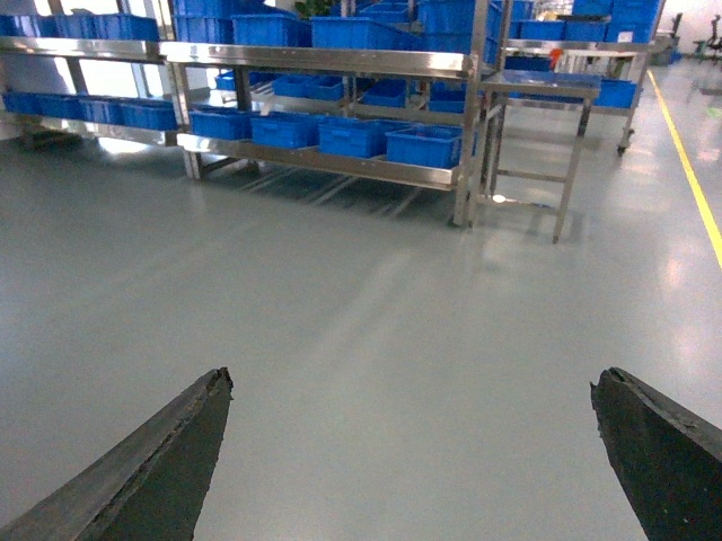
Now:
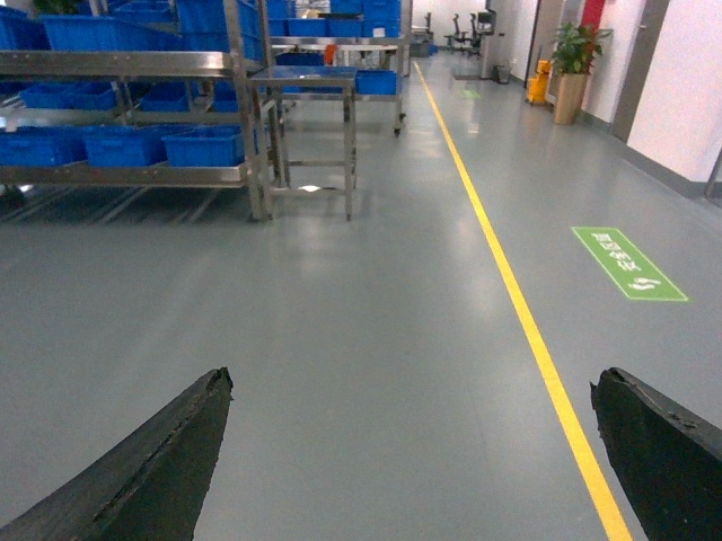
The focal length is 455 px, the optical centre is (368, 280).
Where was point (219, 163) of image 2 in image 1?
[434, 164]
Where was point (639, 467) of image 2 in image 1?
on the gripper
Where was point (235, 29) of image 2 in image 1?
[480, 31]
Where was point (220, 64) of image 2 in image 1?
[458, 66]
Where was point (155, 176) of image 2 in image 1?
[370, 168]
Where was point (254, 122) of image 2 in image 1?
[477, 126]
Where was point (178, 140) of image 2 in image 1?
[400, 137]
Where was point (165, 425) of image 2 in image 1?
on the gripper
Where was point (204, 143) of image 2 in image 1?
[424, 143]
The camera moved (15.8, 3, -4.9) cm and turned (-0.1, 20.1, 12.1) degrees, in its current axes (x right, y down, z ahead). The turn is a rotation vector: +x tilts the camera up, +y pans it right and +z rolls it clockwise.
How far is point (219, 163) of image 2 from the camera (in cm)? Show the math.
Match in image 1: (434, 164)
Lens distortion: small
With the camera's turn undone = (434, 164) rotated by (0.1, -20.1, -12.1) degrees = (247, 166)
Parallax in x = 247 - 219 = 28 px
Pixels from centre = 247 - 368 = -121 px
Depth = (focal length × move right - pixels from centre × move ahead) / parallax = (455 × 15.8 - (-121) × (-4.9)) / 28 = (7189 - 592.9) / 28 = 6596.1 / 28 = 235.6 cm
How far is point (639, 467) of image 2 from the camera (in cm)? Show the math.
Match in image 1: it moves with the camera, so can't triangulate
Depth by eye ≈ 8.6 cm
